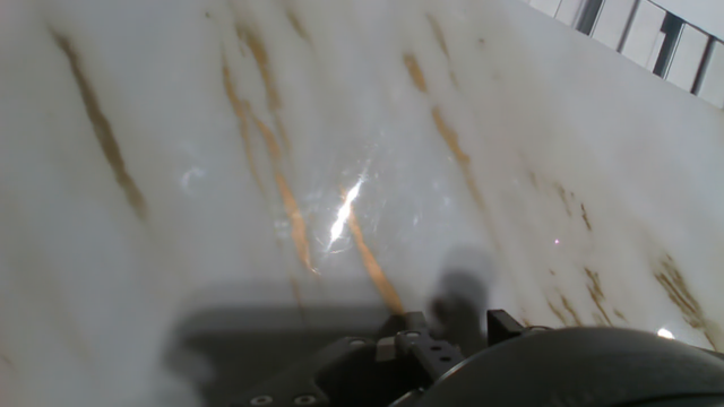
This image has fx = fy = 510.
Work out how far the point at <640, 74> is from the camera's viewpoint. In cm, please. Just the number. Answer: 26.1
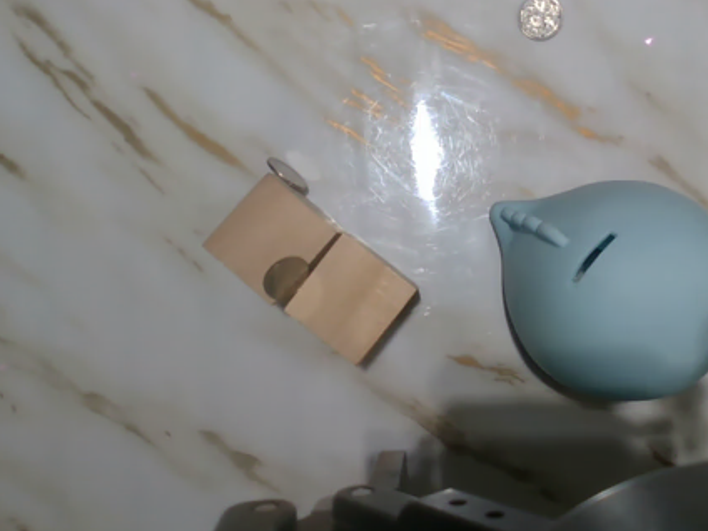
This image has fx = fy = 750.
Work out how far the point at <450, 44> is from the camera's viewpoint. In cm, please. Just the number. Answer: 42.4
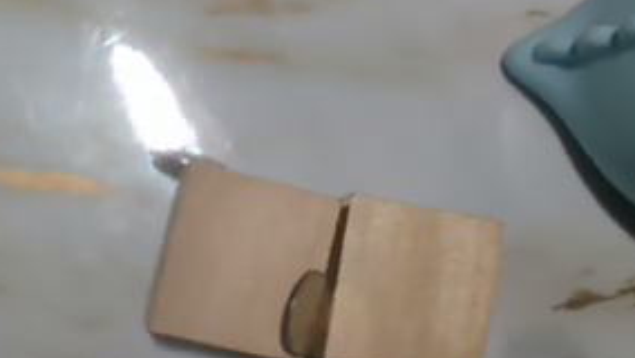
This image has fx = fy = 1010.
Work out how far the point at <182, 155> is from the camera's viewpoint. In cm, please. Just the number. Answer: 33.7
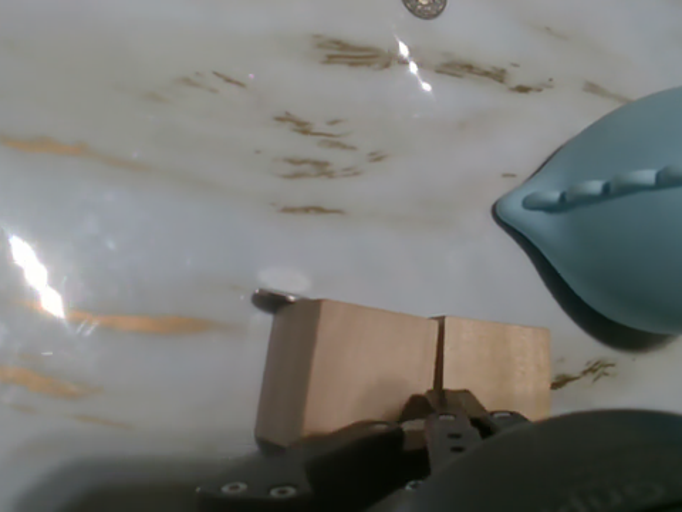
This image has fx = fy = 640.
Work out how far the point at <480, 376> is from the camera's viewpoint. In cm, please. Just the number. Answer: 23.4
